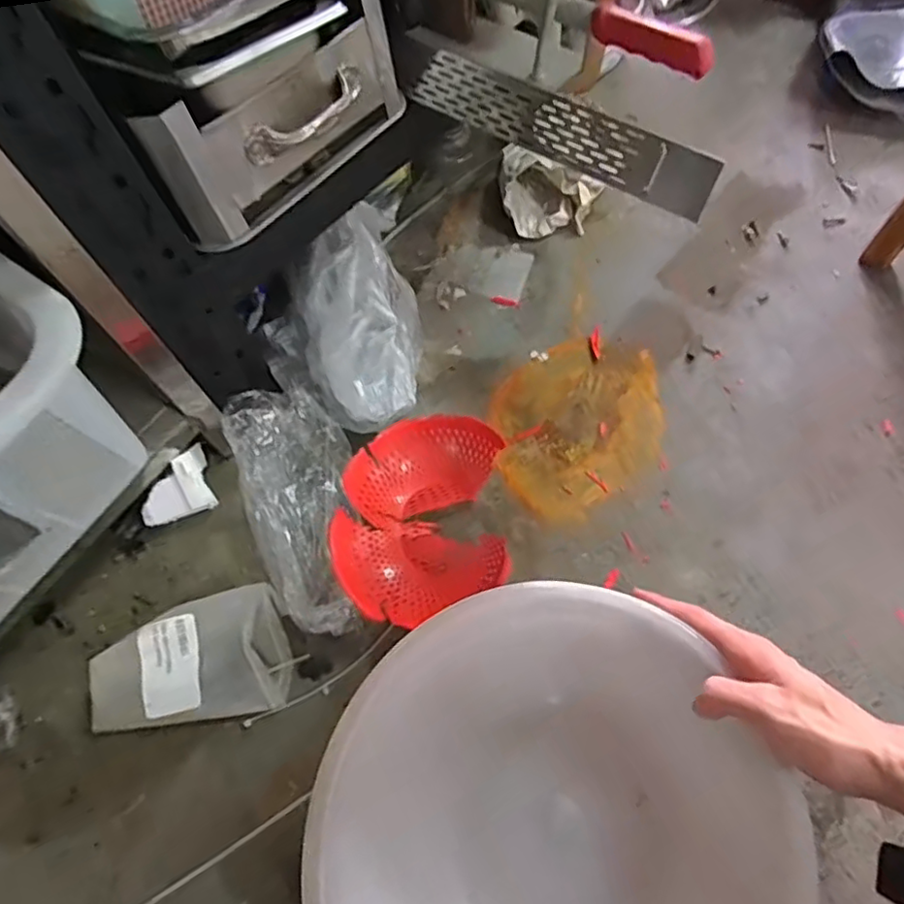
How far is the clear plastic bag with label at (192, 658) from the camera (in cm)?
57.9
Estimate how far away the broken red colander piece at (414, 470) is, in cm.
66.3
